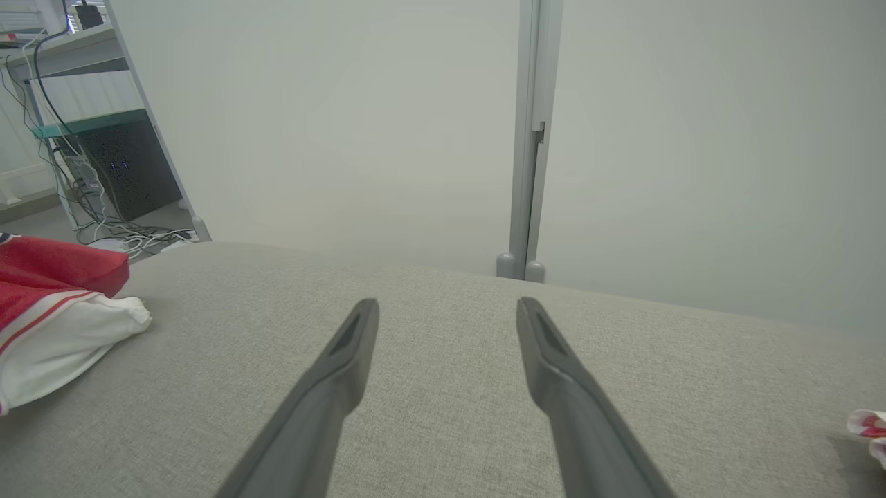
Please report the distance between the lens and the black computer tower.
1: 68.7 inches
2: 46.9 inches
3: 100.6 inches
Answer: 1
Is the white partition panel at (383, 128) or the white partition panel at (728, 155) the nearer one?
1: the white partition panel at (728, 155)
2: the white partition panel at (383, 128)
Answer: 1
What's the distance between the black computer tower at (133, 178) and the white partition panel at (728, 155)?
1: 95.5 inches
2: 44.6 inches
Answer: 1
